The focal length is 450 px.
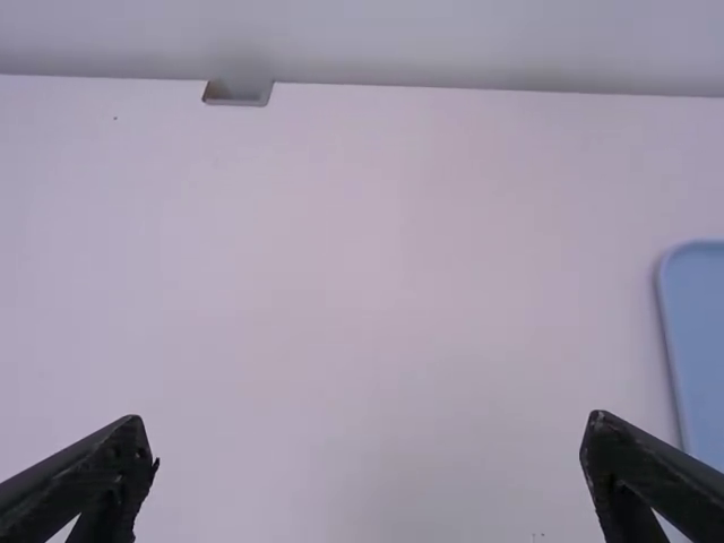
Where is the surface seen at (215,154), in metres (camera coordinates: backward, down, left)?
(-0.384, -0.106, 0.128)

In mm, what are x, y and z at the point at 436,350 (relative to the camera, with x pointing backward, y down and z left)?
(-298, 49, -49)

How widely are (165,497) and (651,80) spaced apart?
50.3 cm

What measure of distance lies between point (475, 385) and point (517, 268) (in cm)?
9.1

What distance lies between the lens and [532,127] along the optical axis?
14.72 inches

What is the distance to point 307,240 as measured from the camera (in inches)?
13.42

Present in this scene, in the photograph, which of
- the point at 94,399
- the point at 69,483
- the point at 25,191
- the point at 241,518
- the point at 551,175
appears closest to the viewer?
the point at 69,483

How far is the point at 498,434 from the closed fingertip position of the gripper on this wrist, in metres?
0.206

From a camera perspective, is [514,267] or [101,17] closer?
[514,267]

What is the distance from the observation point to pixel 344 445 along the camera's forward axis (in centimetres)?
27.7

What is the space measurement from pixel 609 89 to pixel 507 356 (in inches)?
11.13

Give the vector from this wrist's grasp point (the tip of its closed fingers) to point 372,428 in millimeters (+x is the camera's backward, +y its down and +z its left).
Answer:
(-185, 61, -5)

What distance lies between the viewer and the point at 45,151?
39.9 cm

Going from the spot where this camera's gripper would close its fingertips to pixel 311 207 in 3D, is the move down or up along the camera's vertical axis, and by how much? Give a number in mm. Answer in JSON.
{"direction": "up", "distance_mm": 90}

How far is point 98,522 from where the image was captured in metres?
0.082

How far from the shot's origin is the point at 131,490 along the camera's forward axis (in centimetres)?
8.9

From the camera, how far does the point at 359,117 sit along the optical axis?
392 millimetres

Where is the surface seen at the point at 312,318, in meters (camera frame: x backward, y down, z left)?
(-0.314, 0.029, 0.036)

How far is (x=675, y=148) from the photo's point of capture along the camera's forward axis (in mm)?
354

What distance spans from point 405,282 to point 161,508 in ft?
0.697

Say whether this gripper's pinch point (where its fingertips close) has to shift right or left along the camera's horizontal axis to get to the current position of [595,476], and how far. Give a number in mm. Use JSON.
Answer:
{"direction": "right", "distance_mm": 46}

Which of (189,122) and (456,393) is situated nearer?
(456,393)

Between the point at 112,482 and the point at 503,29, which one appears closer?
the point at 112,482

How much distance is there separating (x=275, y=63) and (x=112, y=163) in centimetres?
17.6

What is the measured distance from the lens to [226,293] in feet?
1.071

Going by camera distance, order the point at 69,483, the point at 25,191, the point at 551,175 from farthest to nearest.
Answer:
the point at 25,191 > the point at 551,175 > the point at 69,483

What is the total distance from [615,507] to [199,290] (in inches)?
11.83
